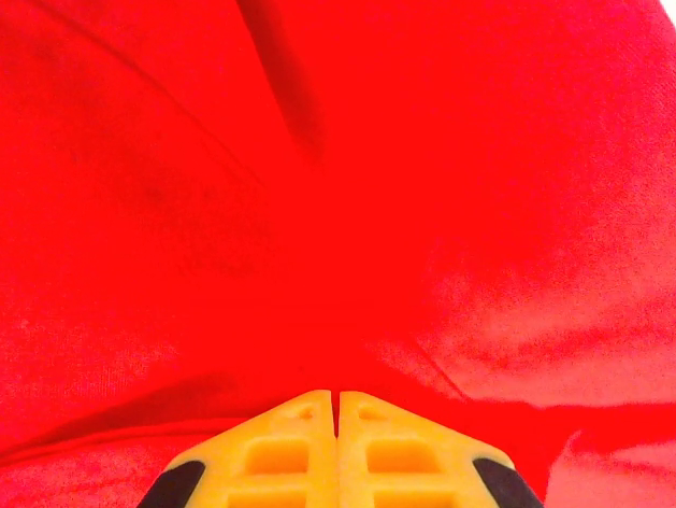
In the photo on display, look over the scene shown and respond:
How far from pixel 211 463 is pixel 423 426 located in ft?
0.116

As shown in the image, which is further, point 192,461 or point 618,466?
point 618,466

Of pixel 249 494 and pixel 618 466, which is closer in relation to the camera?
pixel 249 494

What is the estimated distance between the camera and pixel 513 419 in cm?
12.7

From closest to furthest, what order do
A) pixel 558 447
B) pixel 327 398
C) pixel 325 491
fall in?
pixel 325 491
pixel 327 398
pixel 558 447

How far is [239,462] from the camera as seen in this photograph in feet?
0.214

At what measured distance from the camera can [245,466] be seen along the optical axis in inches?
2.65

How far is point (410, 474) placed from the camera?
0.197 feet

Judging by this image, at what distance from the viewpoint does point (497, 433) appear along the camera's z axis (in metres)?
0.127

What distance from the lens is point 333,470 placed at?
62mm

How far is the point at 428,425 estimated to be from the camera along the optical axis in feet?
0.240

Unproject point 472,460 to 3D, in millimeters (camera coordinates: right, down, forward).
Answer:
(20, 31, 63)

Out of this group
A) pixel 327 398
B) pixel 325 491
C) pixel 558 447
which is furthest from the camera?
pixel 558 447

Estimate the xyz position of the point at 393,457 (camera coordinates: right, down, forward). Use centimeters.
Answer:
(1.0, 3.5, 7.3)

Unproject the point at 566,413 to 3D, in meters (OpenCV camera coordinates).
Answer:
(0.072, 0.050, 0.131)

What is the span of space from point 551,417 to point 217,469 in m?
0.111

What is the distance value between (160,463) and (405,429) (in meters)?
0.070

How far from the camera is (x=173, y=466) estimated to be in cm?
6.2

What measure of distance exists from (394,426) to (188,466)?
34 mm

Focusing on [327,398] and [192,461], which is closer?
[192,461]

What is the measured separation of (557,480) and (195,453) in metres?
0.125

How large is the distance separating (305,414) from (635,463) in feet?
0.412

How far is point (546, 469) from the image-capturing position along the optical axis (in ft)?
0.441
